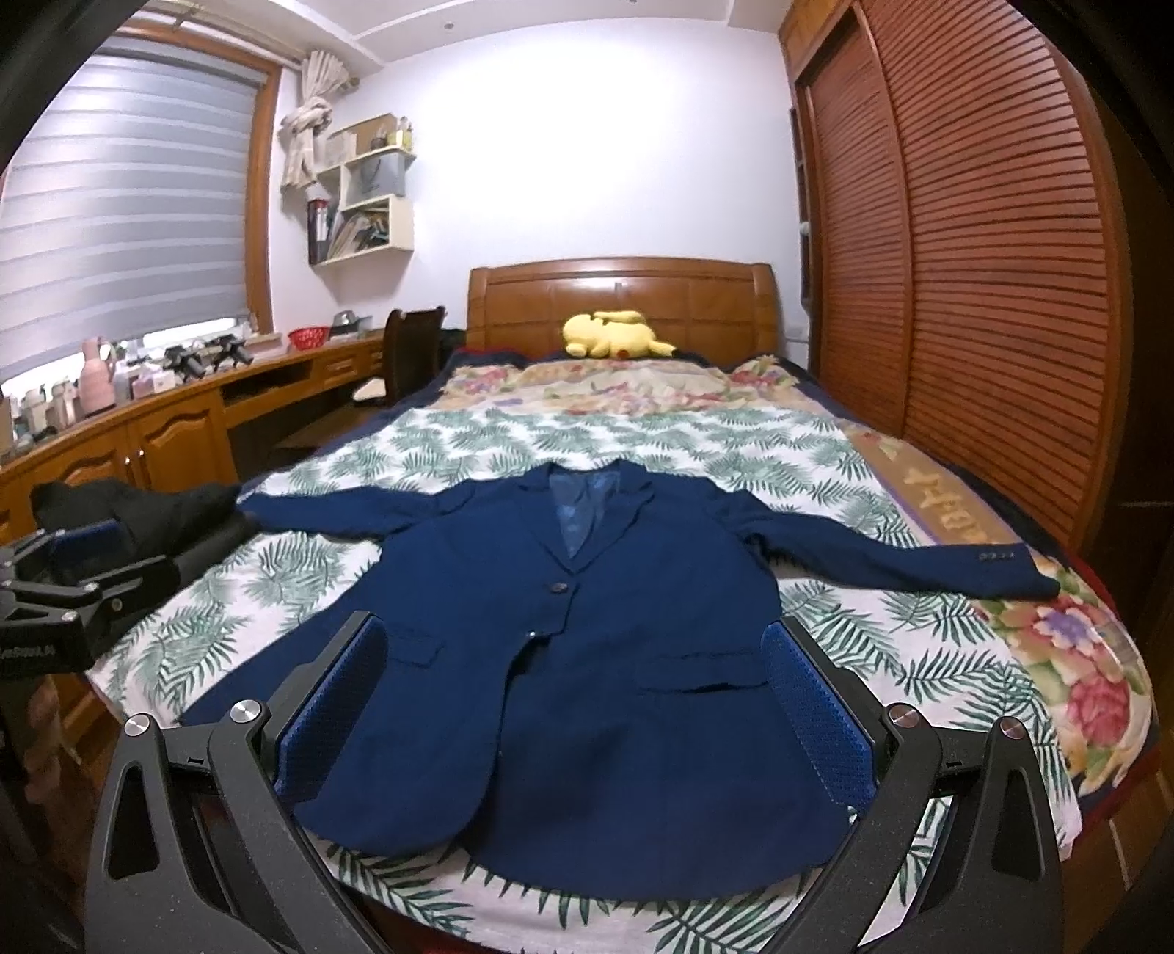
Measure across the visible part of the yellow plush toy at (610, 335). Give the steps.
Physical size ≈ 38.1 cm
Edge pixels: (563, 335), (654, 335)
Size in the image = 654 − 563 = 91 px
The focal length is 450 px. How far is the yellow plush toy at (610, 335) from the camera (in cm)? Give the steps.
Distance from the camera = focal length × physical size / size in the image = 450 × 38.1 / 91 = 188.4 cm
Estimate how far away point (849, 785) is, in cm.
5.7
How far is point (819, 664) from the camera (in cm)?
8.1
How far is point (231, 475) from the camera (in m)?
1.171
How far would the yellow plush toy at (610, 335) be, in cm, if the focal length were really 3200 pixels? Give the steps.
Distance from the camera = focal length × physical size / size in the image = 3200 × 38.1 / 91 = 1339.8 cm
